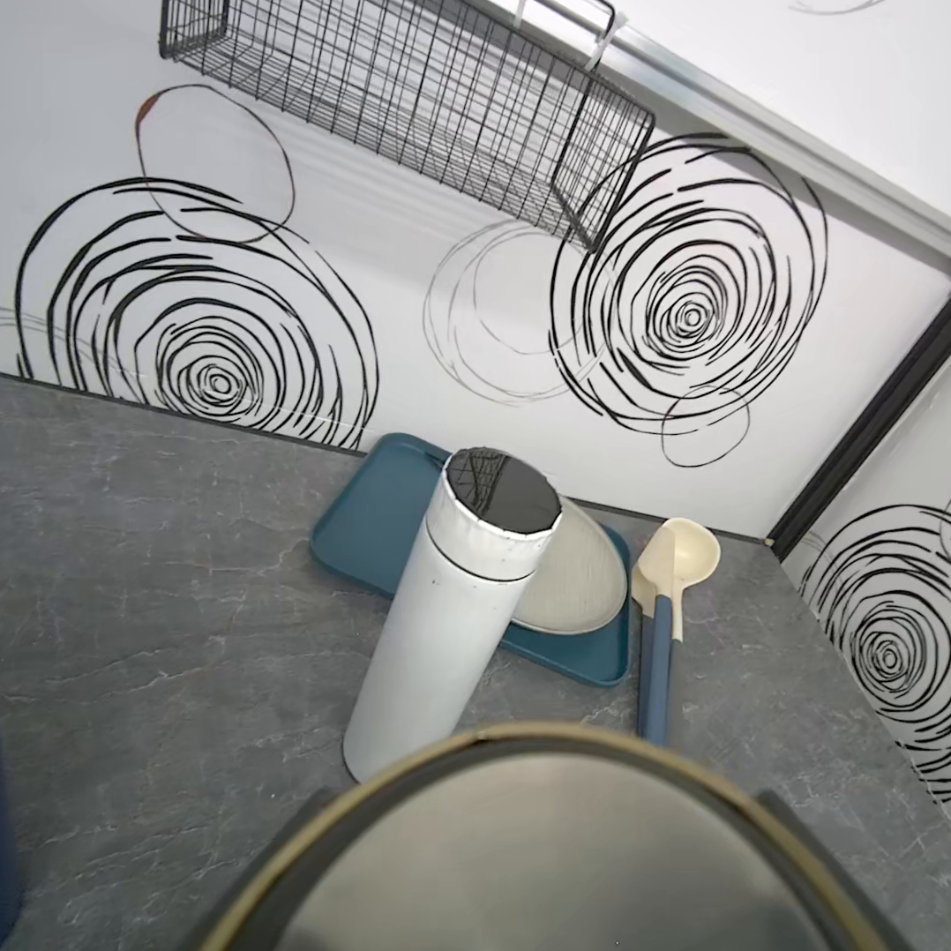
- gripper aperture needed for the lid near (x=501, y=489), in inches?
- 2.3 in.
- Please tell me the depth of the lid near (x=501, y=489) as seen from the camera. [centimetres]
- 29.4 cm.
